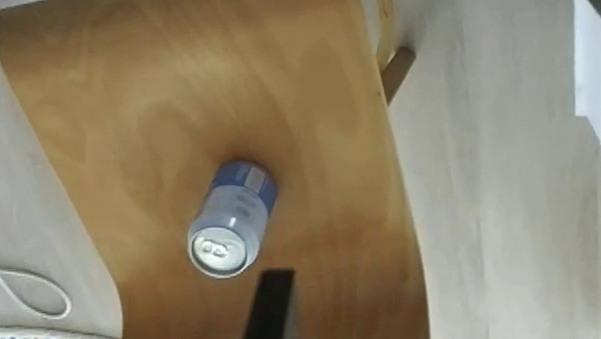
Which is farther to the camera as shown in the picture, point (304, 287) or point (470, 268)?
point (470, 268)

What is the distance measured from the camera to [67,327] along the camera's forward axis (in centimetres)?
166.7

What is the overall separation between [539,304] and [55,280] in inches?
40.46

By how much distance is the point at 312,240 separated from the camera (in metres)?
0.837

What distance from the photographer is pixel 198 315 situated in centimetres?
88.2

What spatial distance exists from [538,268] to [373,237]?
89.9 centimetres

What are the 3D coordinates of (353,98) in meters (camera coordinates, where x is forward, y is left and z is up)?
(0.754, -0.053, 0.070)

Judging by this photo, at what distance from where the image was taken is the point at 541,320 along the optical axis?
5.470 feet

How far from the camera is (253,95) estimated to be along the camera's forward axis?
76.3cm

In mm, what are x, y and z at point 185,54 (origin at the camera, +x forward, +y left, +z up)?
(750, 110, 110)

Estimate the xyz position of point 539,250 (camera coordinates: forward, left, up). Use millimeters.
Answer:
(1582, -509, -171)

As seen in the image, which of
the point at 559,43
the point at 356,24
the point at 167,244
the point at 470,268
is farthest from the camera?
the point at 470,268

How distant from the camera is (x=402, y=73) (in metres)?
1.350

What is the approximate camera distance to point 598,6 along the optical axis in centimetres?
123.5

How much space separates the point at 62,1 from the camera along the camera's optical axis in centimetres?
77.3

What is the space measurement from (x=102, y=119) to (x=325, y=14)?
25.2 cm

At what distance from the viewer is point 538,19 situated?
1359mm

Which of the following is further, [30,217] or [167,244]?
[30,217]

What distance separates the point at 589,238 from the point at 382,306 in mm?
883

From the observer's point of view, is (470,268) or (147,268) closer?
(147,268)

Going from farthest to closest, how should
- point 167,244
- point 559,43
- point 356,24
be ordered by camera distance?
1. point 559,43
2. point 167,244
3. point 356,24

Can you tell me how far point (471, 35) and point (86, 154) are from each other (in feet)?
2.699

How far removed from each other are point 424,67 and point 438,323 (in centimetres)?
61.4
